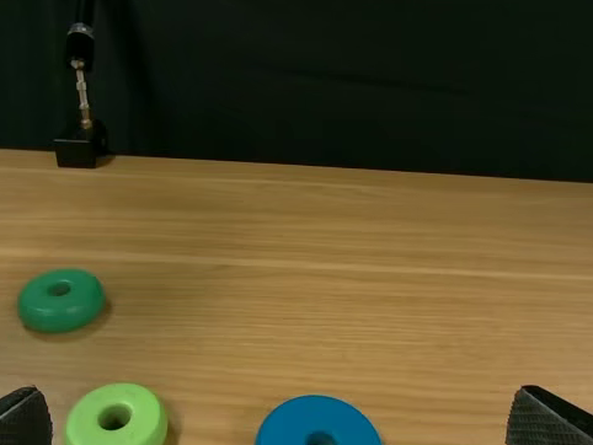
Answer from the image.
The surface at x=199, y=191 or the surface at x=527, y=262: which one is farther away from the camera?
surface at x=199, y=191
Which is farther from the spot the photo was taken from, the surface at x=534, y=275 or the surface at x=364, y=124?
surface at x=364, y=124
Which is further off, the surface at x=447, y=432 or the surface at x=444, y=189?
surface at x=444, y=189
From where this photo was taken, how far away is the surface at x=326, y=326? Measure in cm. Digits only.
35.3
